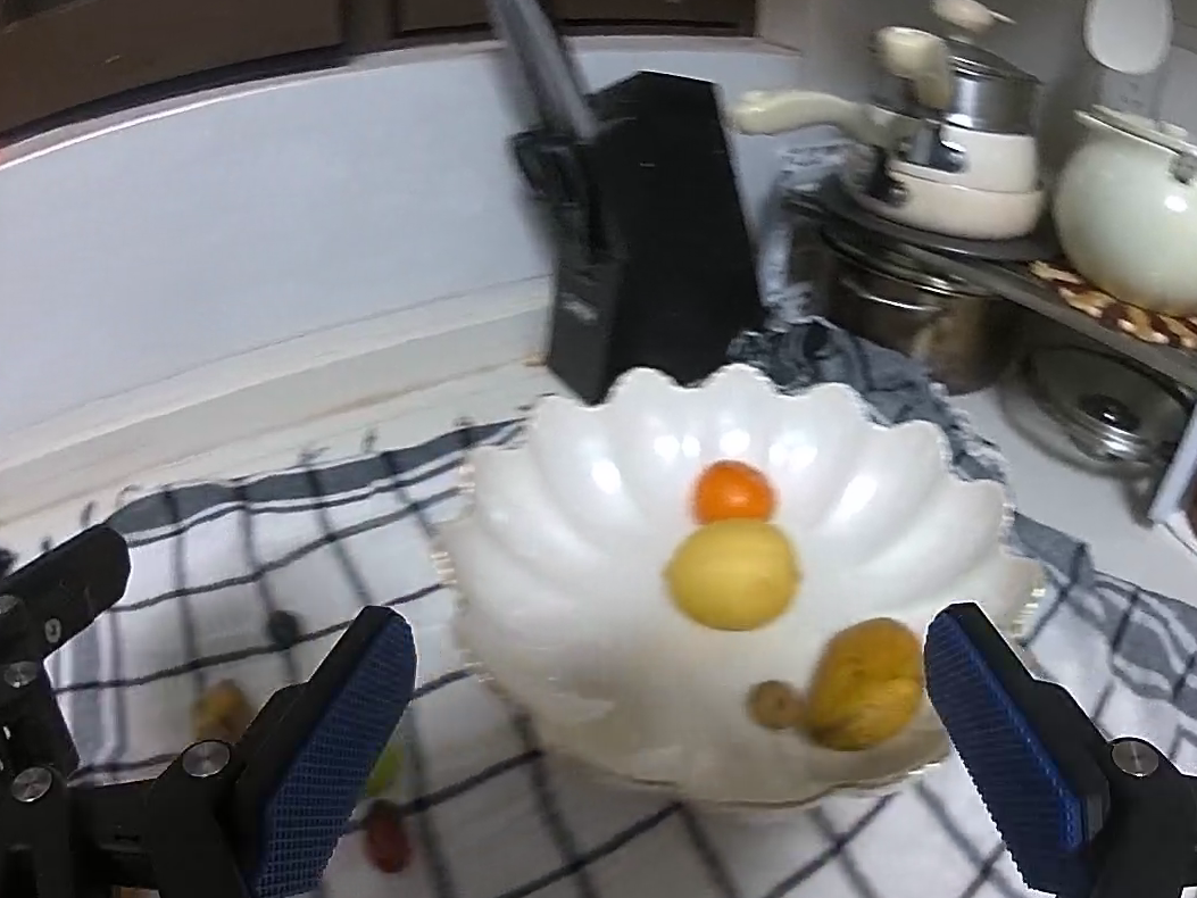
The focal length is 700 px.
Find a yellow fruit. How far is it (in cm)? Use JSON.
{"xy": [730, 574], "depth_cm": 31.9}
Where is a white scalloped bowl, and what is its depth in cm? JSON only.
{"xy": [573, 523], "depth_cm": 38.7}
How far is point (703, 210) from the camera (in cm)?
47.0
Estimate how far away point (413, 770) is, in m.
0.27
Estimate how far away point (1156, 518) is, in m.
0.41
